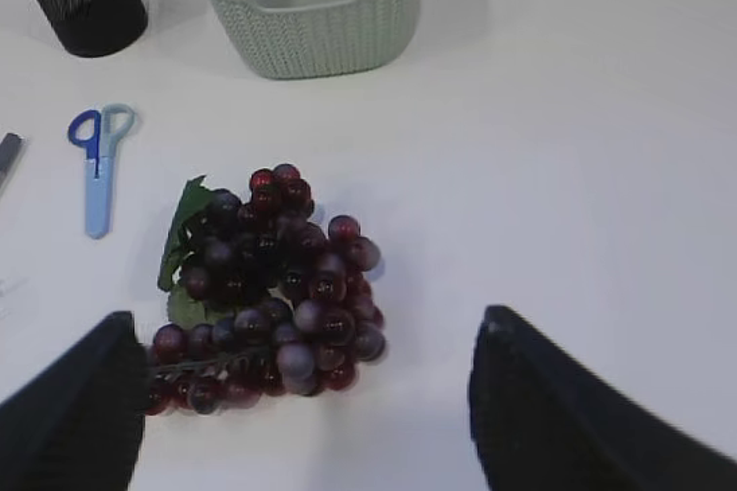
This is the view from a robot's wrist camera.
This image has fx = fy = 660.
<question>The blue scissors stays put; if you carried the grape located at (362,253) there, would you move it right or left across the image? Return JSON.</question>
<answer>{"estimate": "left"}</answer>
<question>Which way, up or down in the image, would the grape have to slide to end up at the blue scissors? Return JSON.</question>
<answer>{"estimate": "up"}</answer>
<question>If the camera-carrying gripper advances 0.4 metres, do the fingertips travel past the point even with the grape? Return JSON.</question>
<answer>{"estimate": true}</answer>
